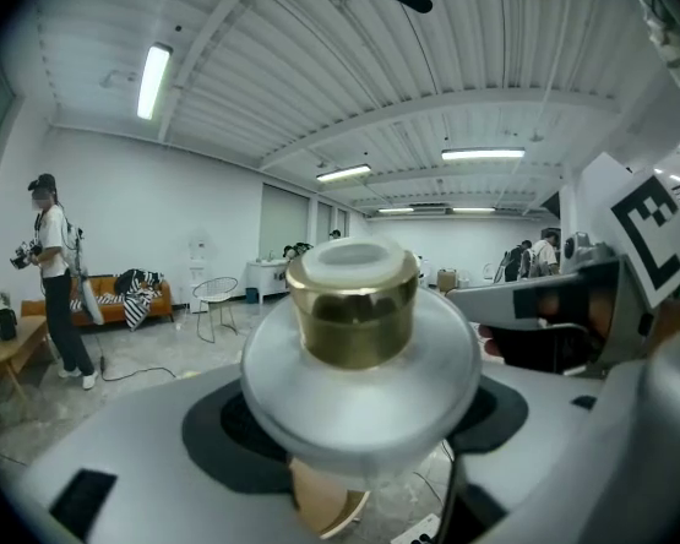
- Length of the straight line joining pixel <260, 188> and the single container @ <360, 320>? (in meters) Round it. Reply in plain English.
- The real-world distance between pixel <260, 188> and the single container @ <360, 320> is approximately 4.2m.
- Work out how far pixel <289, 235> is from the camera's viewpoint. (in meters) Round it. Reply in plain English.
- Pixel <289, 235> is at a depth of 4.4m.
- Say the depth of pixel <305, 115>. (in meters) Round it. Reply in plain English.
- Pixel <305, 115> lies at roughly 2.0m from the camera.
- From where the camera sits, does the single container @ <360, 320> lie nearer than pixel <438, 189>? True or false?
- True
- How far away does pixel <217, 224> sit from the point where this was shot? (in meters) Round it. Reply in plain English.
- The range from the camera to pixel <217, 224> is 2.9m.
- Which object has the greater depth, pixel <239, 141> or pixel <260, 188>? Reply in plain English.
- Between pixel <239, 141> and pixel <260, 188>, the object deeper in the scene is pixel <260, 188>.
